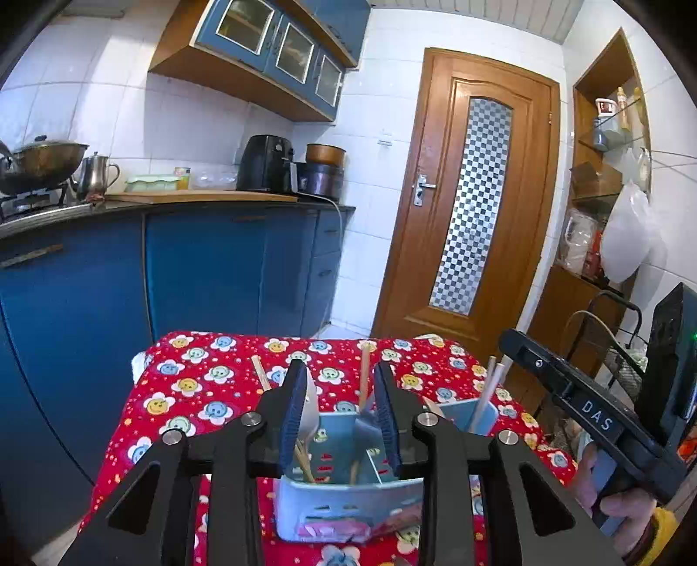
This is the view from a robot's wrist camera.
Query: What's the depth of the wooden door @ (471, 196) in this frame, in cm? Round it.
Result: Roughly 128 cm.
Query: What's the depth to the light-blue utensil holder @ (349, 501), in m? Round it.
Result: Roughly 0.13 m.
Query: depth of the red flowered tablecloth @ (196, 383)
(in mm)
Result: Roughly 303 mm.
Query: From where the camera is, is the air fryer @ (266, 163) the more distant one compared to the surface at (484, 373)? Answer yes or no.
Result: Yes.
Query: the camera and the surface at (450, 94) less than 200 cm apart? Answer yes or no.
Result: Yes.
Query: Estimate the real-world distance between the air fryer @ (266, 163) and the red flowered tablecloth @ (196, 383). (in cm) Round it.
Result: Roughly 103 cm.
